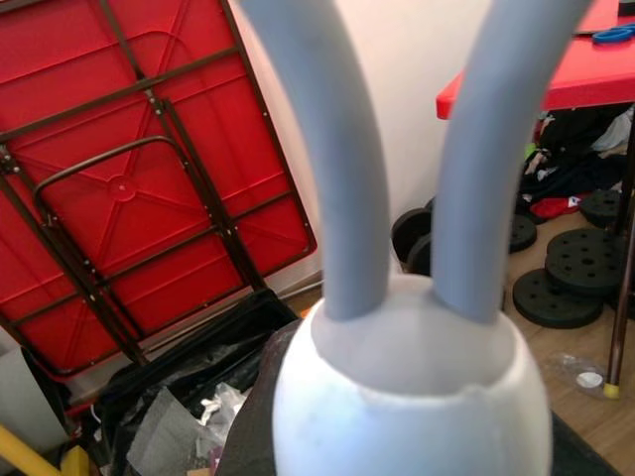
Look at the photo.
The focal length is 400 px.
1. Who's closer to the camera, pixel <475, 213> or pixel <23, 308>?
Of pixel <475, 213> and pixel <23, 308>, the shallower in depth is pixel <475, 213>.
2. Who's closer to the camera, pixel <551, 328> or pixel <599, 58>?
Of pixel <551, 328> and pixel <599, 58>, the shallower in depth is pixel <599, 58>.
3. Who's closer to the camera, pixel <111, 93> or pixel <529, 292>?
Of pixel <111, 93> and pixel <529, 292>, the shallower in depth is pixel <111, 93>.
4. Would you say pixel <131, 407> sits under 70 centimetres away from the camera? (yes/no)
no
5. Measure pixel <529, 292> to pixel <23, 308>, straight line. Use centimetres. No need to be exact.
A straight line from pixel <529, 292> to pixel <23, 308> would be 139 centimetres long.
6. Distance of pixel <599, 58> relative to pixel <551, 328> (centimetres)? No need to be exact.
The actual distance between pixel <551, 328> and pixel <599, 58> is close to 75 centimetres.
